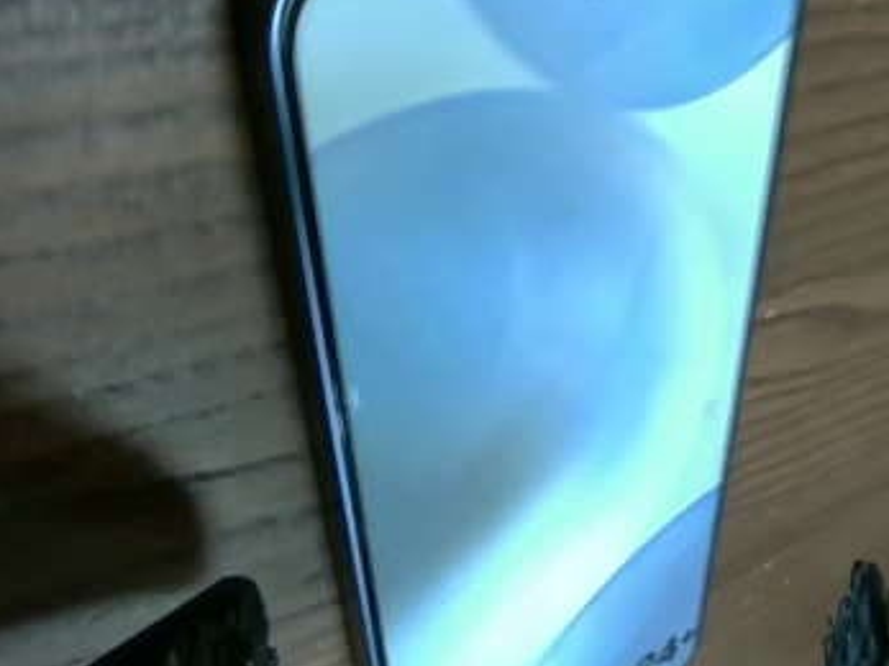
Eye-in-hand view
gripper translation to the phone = Left by 0.2in / up by 2.3in / forward by 0.8in
